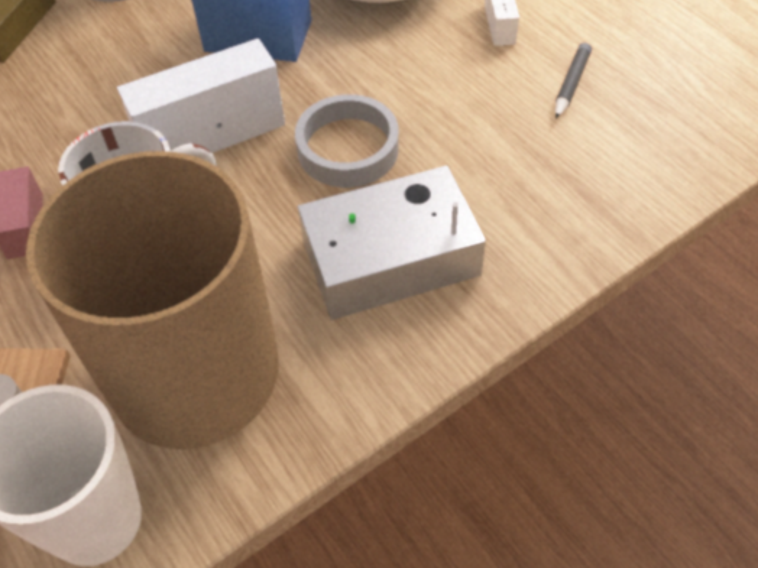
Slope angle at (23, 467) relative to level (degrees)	84
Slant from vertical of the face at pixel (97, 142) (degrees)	3
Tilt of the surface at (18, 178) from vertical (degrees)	90
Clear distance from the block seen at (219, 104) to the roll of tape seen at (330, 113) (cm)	2
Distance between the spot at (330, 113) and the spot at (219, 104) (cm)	10
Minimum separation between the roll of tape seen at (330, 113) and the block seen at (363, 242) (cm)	4
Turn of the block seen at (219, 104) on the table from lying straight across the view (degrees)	28
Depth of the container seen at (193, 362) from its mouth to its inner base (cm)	17
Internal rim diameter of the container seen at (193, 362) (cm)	12
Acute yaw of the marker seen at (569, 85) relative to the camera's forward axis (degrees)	26
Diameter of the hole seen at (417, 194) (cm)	2
